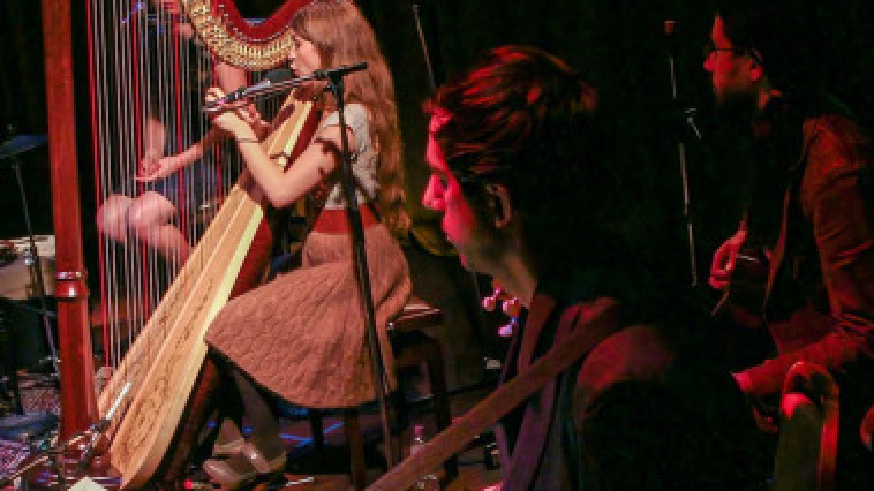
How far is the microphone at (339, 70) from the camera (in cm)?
301.6
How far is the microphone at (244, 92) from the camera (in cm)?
331.1
